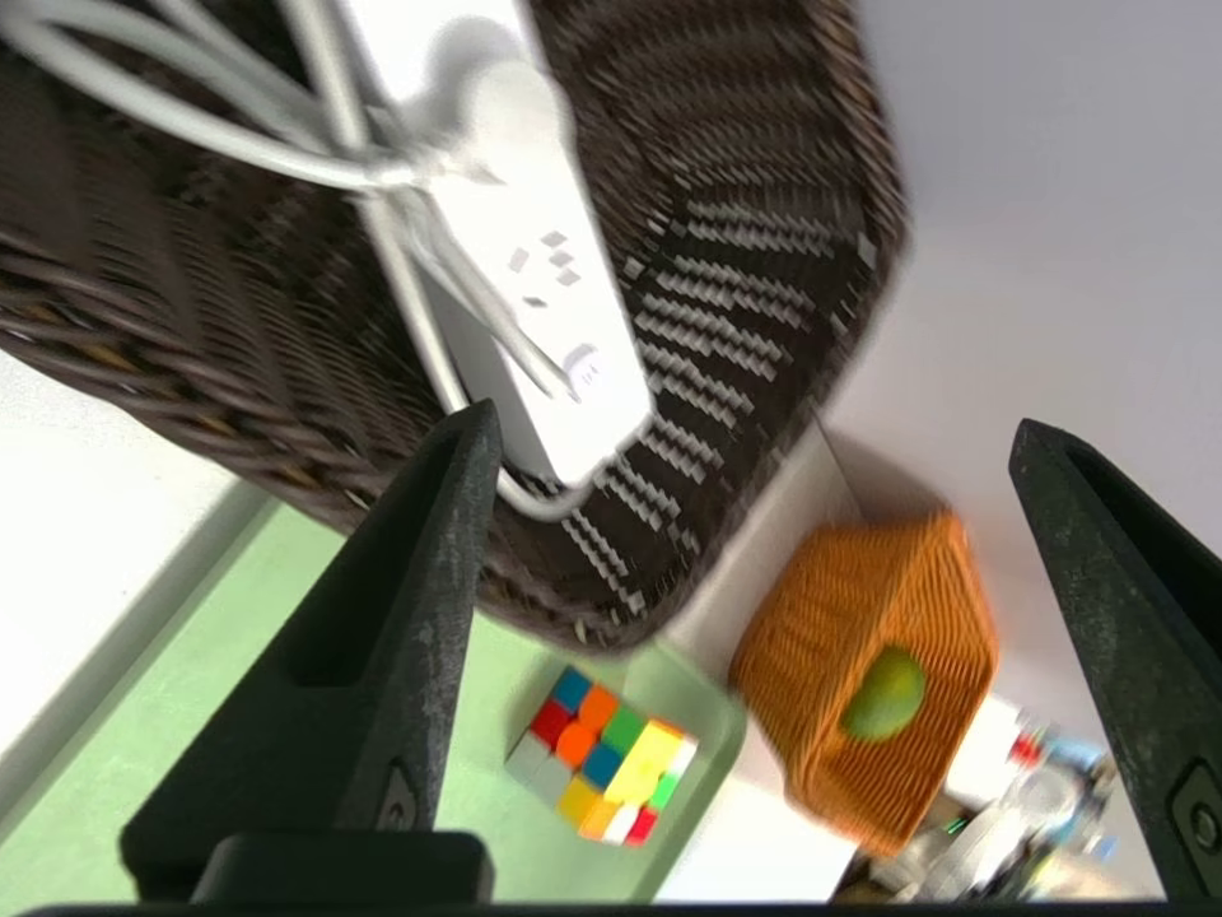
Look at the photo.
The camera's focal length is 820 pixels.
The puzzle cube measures 7.6 cm across.
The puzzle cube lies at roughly 36.7 cm from the camera.
